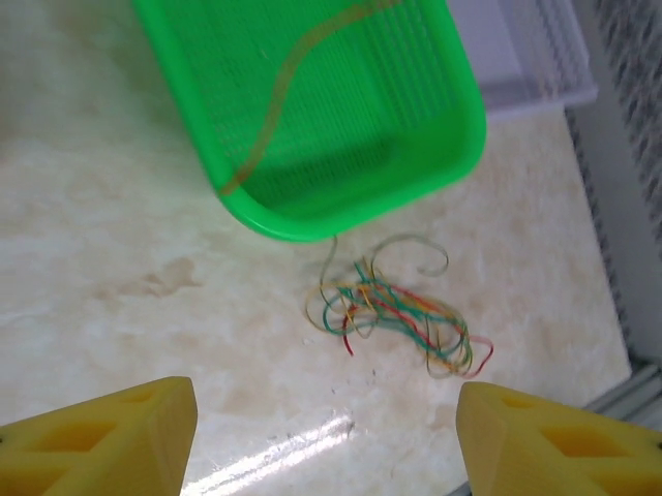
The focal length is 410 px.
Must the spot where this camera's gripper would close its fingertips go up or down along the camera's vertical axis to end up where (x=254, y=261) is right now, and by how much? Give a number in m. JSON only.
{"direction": "up", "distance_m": 0.025}

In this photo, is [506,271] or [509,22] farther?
[509,22]

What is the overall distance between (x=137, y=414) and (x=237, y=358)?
27.7 centimetres

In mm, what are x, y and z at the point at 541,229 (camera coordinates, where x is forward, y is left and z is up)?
(541, -290, 29)

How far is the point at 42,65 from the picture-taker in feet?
1.002

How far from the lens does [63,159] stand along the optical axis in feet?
0.994

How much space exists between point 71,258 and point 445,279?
357mm

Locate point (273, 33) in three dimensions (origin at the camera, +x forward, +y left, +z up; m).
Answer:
(0.393, 0.049, 0.212)

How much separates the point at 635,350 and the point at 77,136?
2.633ft

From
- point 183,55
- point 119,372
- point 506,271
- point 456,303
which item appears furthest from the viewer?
point 506,271

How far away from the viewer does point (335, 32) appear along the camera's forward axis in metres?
0.424

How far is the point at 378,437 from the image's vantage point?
1.273 feet

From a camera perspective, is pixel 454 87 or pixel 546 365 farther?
pixel 546 365

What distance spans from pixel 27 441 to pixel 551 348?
0.573 m

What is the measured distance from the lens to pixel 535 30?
534 mm

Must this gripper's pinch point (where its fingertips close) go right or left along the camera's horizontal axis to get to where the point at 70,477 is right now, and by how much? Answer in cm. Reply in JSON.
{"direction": "left", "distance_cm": 3.6}

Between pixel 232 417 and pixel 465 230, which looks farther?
pixel 465 230

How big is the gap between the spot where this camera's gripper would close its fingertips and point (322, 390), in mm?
291

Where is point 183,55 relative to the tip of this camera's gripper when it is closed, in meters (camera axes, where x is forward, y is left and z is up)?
(0.162, 0.090, 0.159)

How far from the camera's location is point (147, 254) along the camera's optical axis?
0.320 m

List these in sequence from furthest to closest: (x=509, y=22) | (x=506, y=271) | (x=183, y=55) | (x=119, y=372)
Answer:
1. (x=509, y=22)
2. (x=506, y=271)
3. (x=119, y=372)
4. (x=183, y=55)

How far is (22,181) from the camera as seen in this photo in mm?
289

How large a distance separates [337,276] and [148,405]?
320 mm

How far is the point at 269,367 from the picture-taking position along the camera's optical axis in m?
0.351

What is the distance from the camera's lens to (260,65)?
38.2 centimetres

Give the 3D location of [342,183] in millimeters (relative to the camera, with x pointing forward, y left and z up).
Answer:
(405, -19, 68)

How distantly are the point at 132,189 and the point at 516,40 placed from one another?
539 mm
